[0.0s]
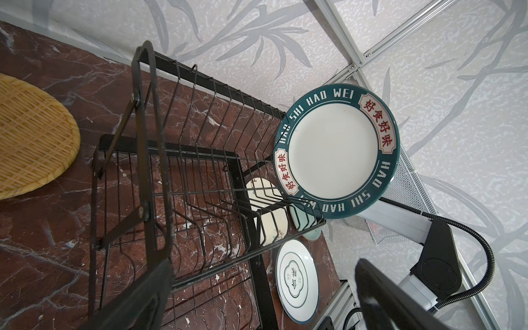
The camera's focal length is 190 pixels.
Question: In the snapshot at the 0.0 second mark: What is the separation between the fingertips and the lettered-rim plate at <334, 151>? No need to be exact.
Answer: 10 in

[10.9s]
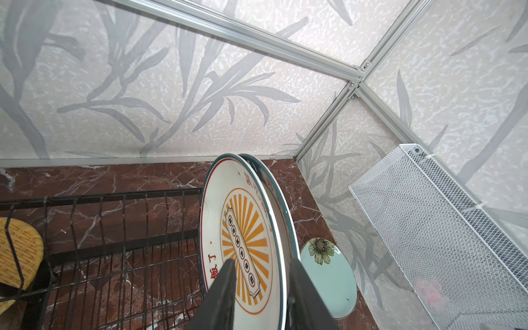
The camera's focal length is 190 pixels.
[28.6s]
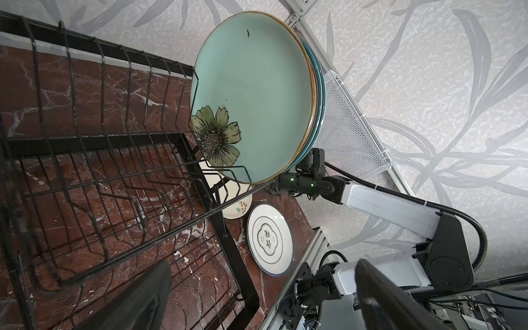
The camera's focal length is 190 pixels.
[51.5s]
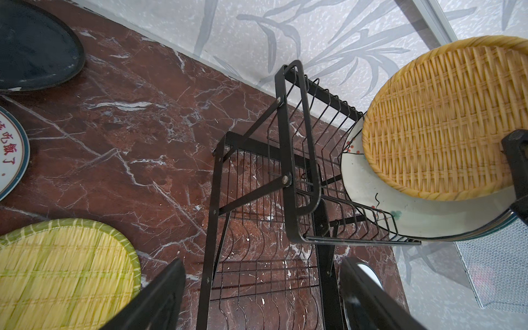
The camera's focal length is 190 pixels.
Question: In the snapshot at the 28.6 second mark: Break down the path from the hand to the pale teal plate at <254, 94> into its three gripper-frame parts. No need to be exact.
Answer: 0 in to the left / 2 in up / 8 in forward

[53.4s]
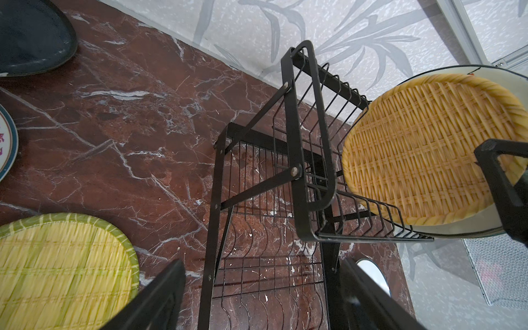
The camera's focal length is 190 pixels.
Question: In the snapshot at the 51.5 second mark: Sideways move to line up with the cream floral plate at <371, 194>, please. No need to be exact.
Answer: 7 in to the right

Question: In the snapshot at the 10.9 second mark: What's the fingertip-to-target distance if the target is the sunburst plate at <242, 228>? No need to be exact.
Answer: 5 in

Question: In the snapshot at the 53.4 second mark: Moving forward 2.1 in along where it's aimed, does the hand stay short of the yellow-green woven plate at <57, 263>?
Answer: yes

